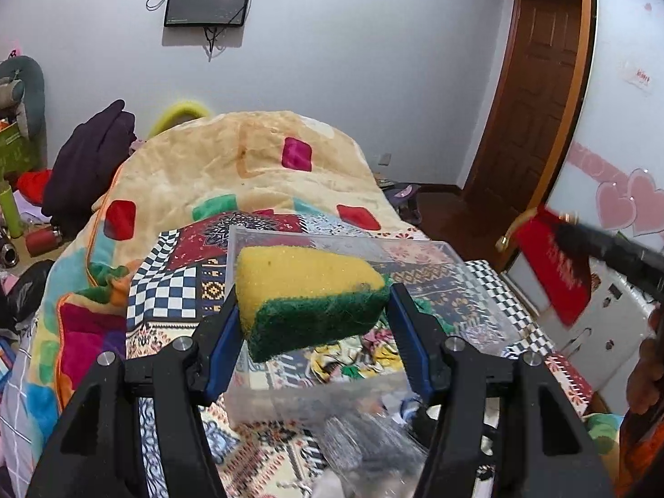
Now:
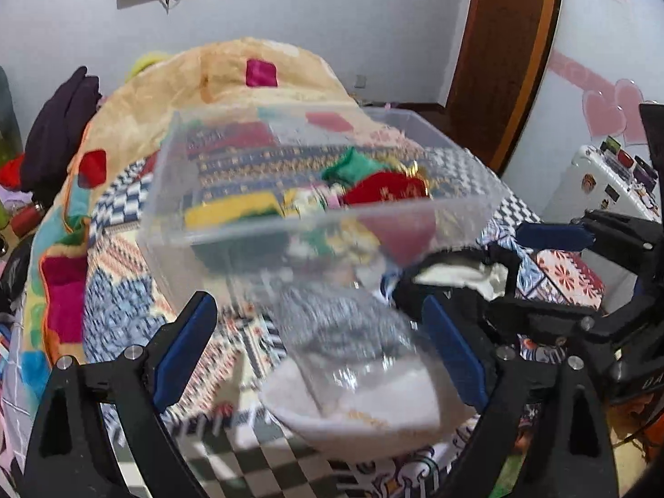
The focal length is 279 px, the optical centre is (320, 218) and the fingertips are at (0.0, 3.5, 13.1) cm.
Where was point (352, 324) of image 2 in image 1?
[387, 456]
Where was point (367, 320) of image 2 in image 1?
[397, 454]
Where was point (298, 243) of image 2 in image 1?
[335, 375]
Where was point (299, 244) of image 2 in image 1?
[336, 376]
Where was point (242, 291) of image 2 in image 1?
[285, 409]
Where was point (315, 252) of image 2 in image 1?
[349, 380]
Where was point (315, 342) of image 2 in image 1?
[359, 468]
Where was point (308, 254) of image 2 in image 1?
[342, 381]
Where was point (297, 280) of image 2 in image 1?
[335, 406]
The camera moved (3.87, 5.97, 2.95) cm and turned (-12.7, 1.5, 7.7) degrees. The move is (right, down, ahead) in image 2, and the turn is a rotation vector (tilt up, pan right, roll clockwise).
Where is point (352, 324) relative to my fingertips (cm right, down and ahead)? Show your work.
Match in image 1: (387, 456)
Lens distortion: too large to triangulate
Depth by eye ≈ 11.6 cm
Right of the camera ≈ 1.4 cm
Down from the camera ≈ 4.6 cm
Offset = (right, down, depth) - fingertips = (1.4, 4.6, 11.6) - (0.0, 3.5, 13.1) = (1.4, 1.1, -1.5) cm
Is that point where the fingertips would close? yes
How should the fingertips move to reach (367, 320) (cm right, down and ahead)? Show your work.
Match in image 1: (397, 454)
Lens distortion: too large to triangulate
Depth by eye ≈ 11.7 cm
Right of the camera ≈ 2.1 cm
Down from the camera ≈ 4.5 cm
Offset = (right, down, depth) - fingertips = (2.1, 4.5, 11.7) - (0.0, 3.5, 13.1) = (2.1, 1.0, -1.4) cm
Is that point where the fingertips would close? maybe
